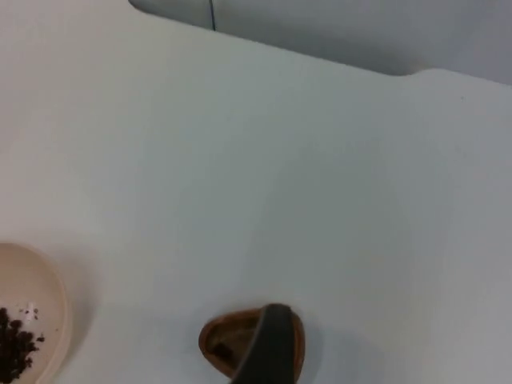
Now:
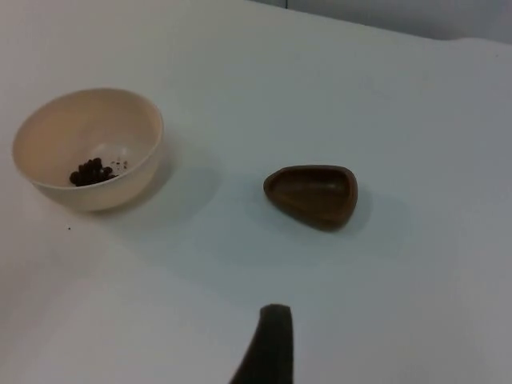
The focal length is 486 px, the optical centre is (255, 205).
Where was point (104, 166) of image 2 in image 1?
[11, 318]
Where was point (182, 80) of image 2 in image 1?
[94, 164]
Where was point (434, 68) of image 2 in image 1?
[390, 124]
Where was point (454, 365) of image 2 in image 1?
out of view
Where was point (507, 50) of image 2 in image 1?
[475, 87]
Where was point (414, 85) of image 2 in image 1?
[367, 154]
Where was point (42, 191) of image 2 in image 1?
out of view
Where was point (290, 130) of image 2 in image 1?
[227, 237]
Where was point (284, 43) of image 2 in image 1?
[214, 93]
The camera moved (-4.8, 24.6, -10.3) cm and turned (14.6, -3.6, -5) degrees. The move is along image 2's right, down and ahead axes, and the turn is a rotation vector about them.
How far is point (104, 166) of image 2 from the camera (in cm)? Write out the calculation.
In image 1: (11, 318)
Lens distortion: small
With the camera's turn undone = (11, 318) rotated by (-14.6, 3.6, 5) degrees = (13, 431)
Shift in y = 431 - 166 = 265 px
Pixels from centre = 431 - 205 = 226 px
Depth = (focal length * move down - pixels from centre * move ahead) / shift = (486 * 24.6 - 226 * (-10.3)) / 265 = (11955.6 - (-2327.8)) / 265 = 14283.4 / 265 = 53.9 cm
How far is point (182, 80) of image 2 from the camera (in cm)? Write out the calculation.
In image 1: (94, 164)
Lens distortion: small
With the camera's turn undone = (94, 164) rotated by (-14.6, 3.6, 5) degrees = (125, 276)
Shift in y = 276 - 80 = 196 px
Pixels from centre = 276 - 205 = 71 px
Depth = (focal length * move down - pixels from centre * move ahead) / shift = (486 * 24.6 - 71 * (-10.3)) / 196 = (11955.6 - (-731.3)) / 196 = 12686.9 / 196 = 64.7 cm
